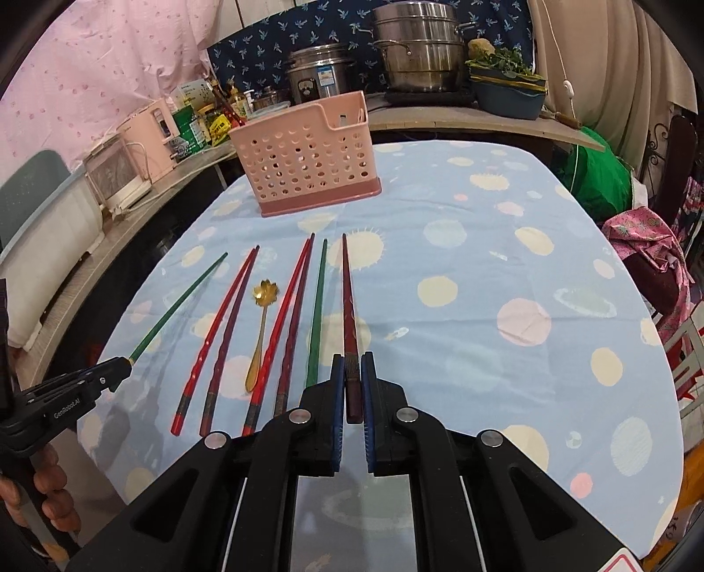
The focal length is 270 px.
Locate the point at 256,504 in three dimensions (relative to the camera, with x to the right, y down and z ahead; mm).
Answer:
(-20, 44, 42)

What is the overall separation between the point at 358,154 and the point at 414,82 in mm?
565

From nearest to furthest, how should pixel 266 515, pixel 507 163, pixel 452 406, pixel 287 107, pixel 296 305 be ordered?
pixel 266 515 → pixel 452 406 → pixel 296 305 → pixel 507 163 → pixel 287 107

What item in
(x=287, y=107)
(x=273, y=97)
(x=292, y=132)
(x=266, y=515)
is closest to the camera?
(x=266, y=515)

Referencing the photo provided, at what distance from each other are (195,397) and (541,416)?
277mm

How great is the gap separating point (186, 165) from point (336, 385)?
81.4cm

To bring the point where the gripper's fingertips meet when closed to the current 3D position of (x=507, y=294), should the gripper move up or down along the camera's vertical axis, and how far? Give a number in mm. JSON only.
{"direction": "up", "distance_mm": 38}

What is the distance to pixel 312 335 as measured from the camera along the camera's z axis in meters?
0.224

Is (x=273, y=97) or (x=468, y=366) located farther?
(x=273, y=97)

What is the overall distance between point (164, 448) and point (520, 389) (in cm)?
29.4

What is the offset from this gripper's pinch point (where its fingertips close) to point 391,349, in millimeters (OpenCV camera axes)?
(27, 4, 74)

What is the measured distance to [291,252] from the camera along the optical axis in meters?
0.312

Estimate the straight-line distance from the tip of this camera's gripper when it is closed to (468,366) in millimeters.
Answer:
95

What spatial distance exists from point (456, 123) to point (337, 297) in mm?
549

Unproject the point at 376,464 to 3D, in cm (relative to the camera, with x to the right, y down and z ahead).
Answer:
(0.6, 4.5, 6.3)

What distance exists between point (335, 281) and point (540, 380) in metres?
0.200

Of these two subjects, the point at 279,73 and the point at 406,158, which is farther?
the point at 279,73

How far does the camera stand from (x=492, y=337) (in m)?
0.188

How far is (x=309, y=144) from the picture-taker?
310mm

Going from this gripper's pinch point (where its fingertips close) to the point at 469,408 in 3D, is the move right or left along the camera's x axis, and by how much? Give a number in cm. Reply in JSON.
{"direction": "right", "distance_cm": 7.5}

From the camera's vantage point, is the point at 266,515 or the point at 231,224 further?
the point at 231,224

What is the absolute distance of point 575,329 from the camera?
0.558 feet

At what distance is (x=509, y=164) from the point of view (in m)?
0.385

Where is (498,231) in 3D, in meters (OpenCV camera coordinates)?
(0.159, -0.071, 0.264)

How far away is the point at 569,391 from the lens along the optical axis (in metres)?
0.142

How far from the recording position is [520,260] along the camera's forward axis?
0.759ft

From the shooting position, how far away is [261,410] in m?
0.187
